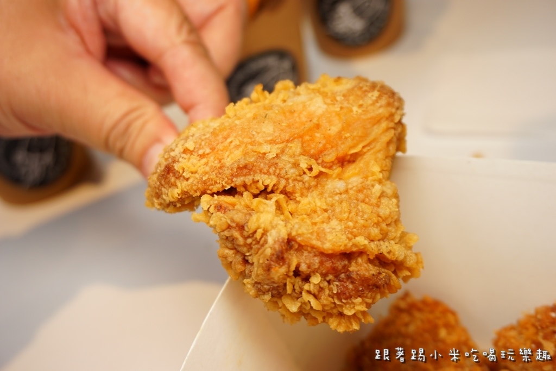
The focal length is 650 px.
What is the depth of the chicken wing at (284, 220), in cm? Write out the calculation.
Edges: (147, 204), (398, 204)
Real size ≈ 8.9 cm
Apparent size = 398 - 147 = 251 px
Depth = focal length * real size / apparent size = 650 * 8.9 / 251 = 23.0 cm
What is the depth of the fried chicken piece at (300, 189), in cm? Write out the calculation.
Edges: (147, 204), (399, 204)
Real size ≈ 8.9 cm
Apparent size = 399 - 147 = 252 px
Depth = focal length * real size / apparent size = 650 * 8.9 / 252 = 23.0 cm
